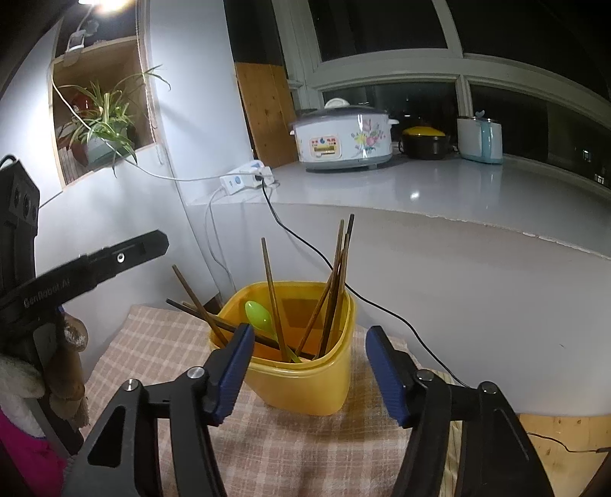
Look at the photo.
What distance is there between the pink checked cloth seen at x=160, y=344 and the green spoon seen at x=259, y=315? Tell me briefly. About 0.316 meters.
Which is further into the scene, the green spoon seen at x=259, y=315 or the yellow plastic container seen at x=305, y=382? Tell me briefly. The green spoon lies farther out.
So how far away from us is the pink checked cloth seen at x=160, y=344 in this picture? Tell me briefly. Approximately 0.404 meters.
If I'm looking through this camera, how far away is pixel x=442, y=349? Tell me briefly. Roughly 0.339 meters from the viewpoint.
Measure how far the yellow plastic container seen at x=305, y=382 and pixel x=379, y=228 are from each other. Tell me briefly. It comes to 0.222 meters.
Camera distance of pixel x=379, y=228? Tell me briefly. Somewhere near 0.314 meters.
